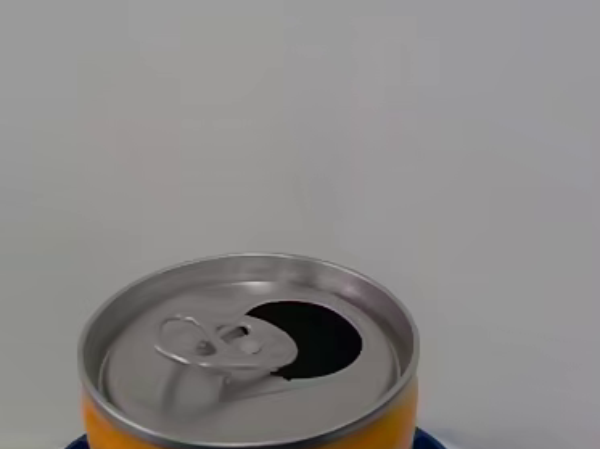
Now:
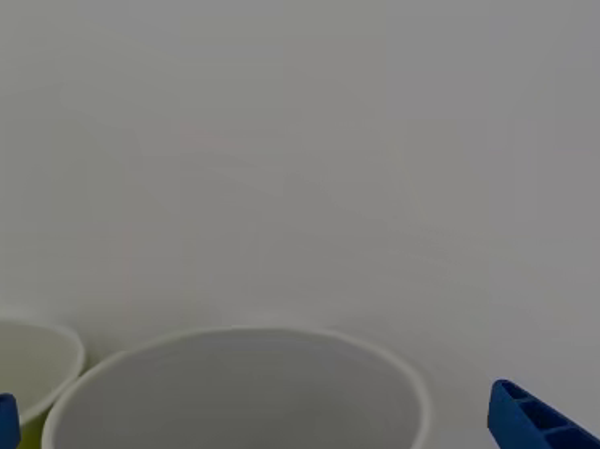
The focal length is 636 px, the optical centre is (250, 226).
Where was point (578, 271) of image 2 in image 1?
out of view
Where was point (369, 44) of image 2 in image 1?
[444, 124]
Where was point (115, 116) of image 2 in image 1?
[123, 232]
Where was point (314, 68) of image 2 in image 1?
[375, 157]
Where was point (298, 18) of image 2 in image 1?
[352, 99]
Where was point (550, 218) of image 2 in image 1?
out of view
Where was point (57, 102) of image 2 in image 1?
[43, 221]
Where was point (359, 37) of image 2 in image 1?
[432, 117]
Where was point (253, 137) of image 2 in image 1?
[303, 242]
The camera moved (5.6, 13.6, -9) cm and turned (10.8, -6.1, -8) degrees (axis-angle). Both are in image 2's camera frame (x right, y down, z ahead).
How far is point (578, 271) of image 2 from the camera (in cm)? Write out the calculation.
Match in image 1: out of view, so can't triangulate
Depth ≈ 39.4 cm
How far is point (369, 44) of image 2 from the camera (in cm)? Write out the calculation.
Match in image 1: (444, 124)
Lens distortion: small
Corrected for the turn = (444, 124) rotated by (-10.8, 6.1, 8) degrees = (523, 276)
Shift in y = 276 - 44 = 232 px
Pixels from centre = 276 - 226 = 50 px
Depth = (focal length × move down - pixels from centre × move ahead) / shift = (636 × 13.6 - 50 × (-9)) / 232 = (8649.6 - (-450)) / 232 = 9099.6 / 232 = 39.2 cm
